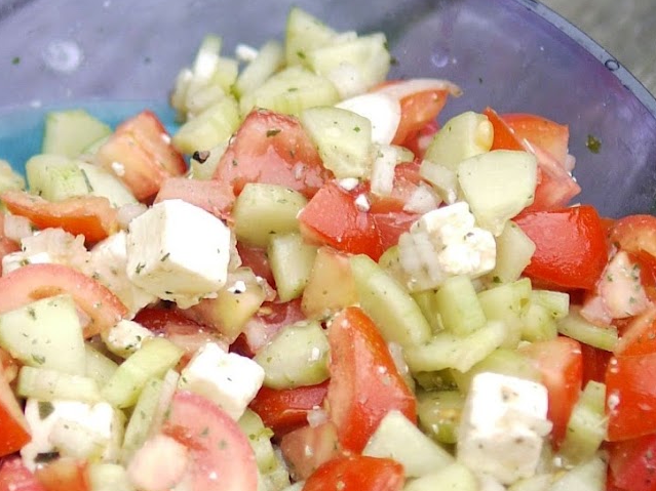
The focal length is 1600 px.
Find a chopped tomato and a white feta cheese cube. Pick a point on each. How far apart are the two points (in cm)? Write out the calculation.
Chopped tomato: at (49, 287), depth ≈ 37.5 cm
White feta cheese cube: at (502, 426), depth ≈ 34.7 cm
Offset across the image ≈ 10.6 cm
Depth offset = 37.5 - 34.7 = 2.8 cm
Straight-line distance = √(offset across the image² + depth offset²) = √(10.6² + 2.8²) = 11.0 cm
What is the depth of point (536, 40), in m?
0.421
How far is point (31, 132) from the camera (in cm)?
44.8
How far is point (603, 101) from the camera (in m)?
0.411
